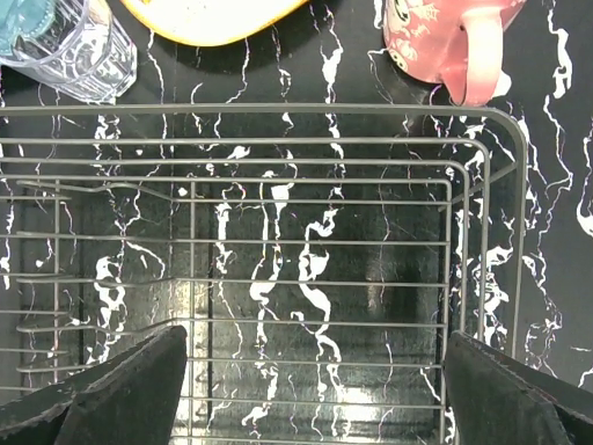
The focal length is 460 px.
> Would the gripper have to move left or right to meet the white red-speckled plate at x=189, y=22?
Left.
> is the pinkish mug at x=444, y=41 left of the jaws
No.
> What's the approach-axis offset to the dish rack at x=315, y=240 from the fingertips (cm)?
Close to 17.7 centimeters.
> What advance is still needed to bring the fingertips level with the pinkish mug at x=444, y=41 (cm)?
Roughly 20.9 centimeters.
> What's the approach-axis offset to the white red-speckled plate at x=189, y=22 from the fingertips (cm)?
Something like 29.6 centimeters.
